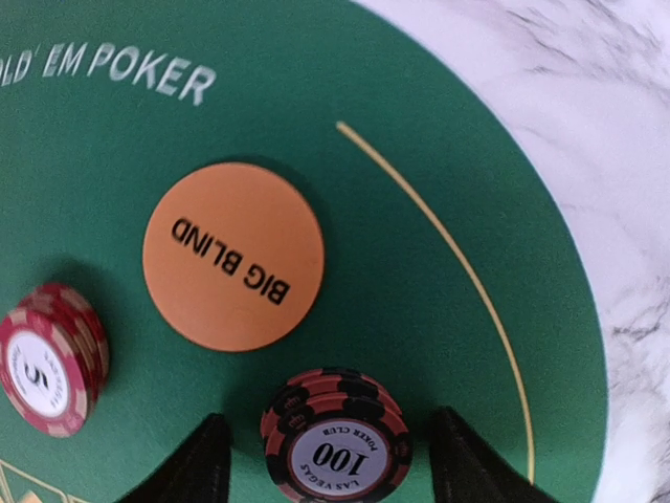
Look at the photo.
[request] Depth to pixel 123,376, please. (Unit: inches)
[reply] 3.7
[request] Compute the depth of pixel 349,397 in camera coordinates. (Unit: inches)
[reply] 3.3
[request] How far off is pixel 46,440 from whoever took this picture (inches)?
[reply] 3.7
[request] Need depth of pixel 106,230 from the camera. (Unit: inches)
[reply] 3.6
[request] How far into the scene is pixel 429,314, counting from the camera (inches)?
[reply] 3.7
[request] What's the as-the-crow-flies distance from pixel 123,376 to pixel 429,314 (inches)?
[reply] 3.7
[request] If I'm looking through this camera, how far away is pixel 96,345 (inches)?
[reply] 3.4
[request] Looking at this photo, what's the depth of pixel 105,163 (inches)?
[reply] 3.6
